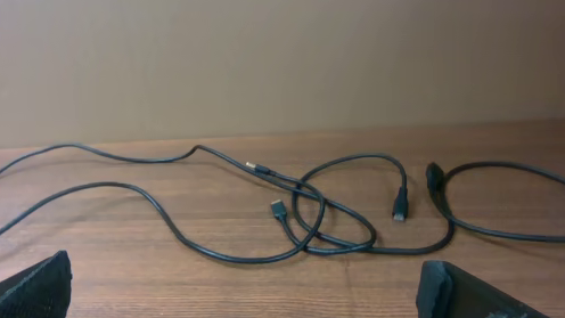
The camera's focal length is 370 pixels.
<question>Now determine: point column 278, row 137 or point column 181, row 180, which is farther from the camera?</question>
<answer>Point column 278, row 137 is the farther one.</answer>
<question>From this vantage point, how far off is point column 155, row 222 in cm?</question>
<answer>Roughly 42 cm.</answer>
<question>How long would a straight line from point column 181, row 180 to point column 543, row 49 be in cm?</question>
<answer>That's roughly 57 cm.</answer>
